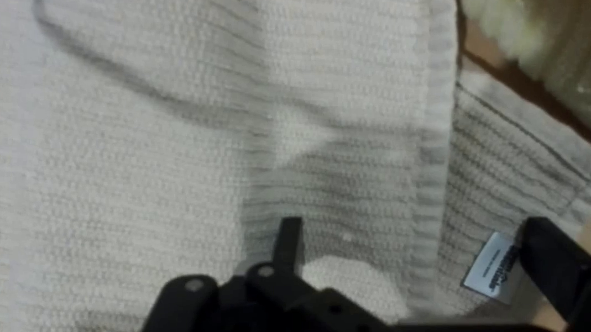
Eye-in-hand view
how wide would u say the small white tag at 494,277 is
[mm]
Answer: Around 20 millimetres, I'd say.
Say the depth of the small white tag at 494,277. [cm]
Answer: The camera is 16.4 centimetres from the small white tag at 494,277.
